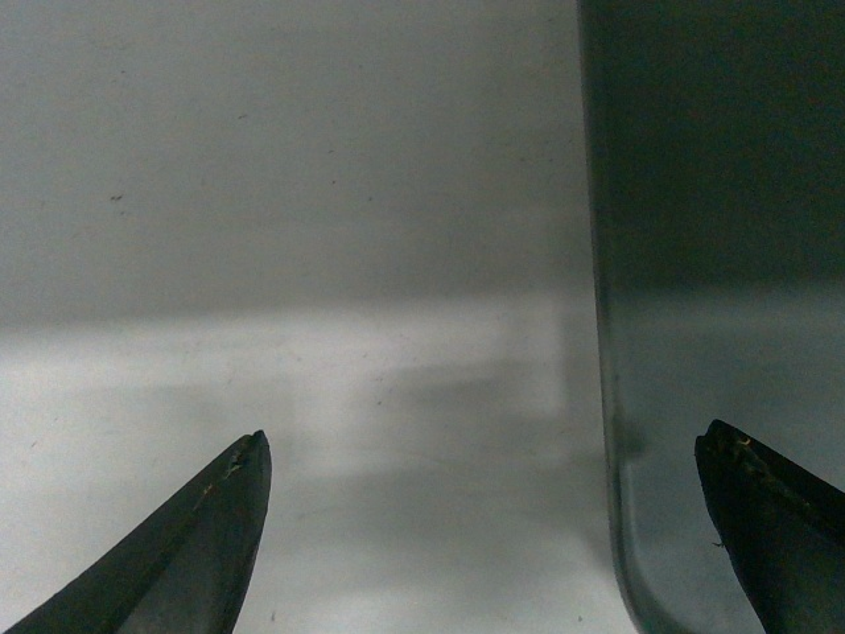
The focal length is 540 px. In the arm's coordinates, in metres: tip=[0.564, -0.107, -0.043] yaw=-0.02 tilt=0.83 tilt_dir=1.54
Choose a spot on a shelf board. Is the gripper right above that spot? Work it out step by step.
Shelf board: pixel (292, 396)
Spot straight below the gripper: (475, 453)
Offset right in the picture: about -0.040 m
Offset up in the picture: about 0.013 m
Picture right, in the arm's axes = (cos(yaw), sin(yaw)) = (cos(-0.02), sin(-0.02)) = (1.000, -0.020)
Picture up, in the arm's axes = (-sin(yaw), cos(yaw)) = (0.020, 1.000)
Move = offset right * picture right + offset up * picture up = -0.040 * (1.000, -0.020) + 0.013 * (0.020, 1.000) = (-0.040, 0.014) m
Target = tip + move = (0.564, -0.107) + (-0.040, 0.014) = (0.524, -0.093) m
Distance to move = sqrt((-0.040)^2 + 0.014^2) = 0.042 m
Lined up (within 0.02 m)? 0.042 >= 0.02, so no
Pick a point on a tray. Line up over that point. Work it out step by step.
Tray: pixel (720, 266)
Spot straight below the gripper: (475, 453)
Offset right in the picture: about 0.055 m
Offset up in the picture: about 0.038 m
Picture right, in the arm's axes = (cos(yaw), sin(yaw)) = (cos(-0.02), sin(-0.02)) = (1.000, -0.020)
Picture up, in the arm's axes = (-sin(yaw), cos(yaw)) = (0.020, 1.000)
Move = offset right * picture right + offset up * picture up = 0.055 * (1.000, -0.020) + 0.038 * (0.020, 1.000) = (0.056, 0.037) m
Target = tip + move = (0.564, -0.107) + (0.056, 0.037) = (0.620, -0.070) m
Distance to move = sqrt(0.056^2 + 0.037^2) = 0.067 m
Lined up to begin with (within 0.02 m)? 0.067 >= 0.02, so no
